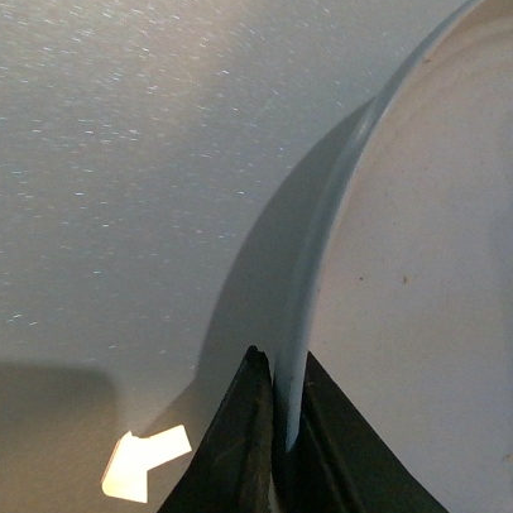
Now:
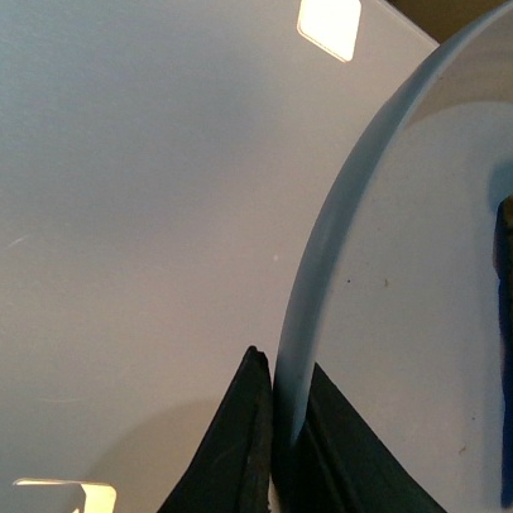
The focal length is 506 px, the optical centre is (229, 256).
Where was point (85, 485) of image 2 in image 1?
out of view
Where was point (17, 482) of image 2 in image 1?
out of view
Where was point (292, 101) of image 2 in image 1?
out of view
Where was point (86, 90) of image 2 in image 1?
out of view
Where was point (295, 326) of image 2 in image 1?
on the gripper
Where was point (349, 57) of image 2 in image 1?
out of view
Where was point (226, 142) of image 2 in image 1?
out of view
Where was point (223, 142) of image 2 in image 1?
out of view
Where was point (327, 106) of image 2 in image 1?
out of view
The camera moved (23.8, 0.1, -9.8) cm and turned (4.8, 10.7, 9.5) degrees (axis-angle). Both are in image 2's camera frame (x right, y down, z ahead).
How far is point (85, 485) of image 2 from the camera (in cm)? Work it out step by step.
Same point in image 1: out of view, so can't triangulate
Estimated depth ~ 32.0 cm
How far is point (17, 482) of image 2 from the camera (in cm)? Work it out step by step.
Same point in image 1: out of view, so can't triangulate
Estimated depth ~ 29.8 cm
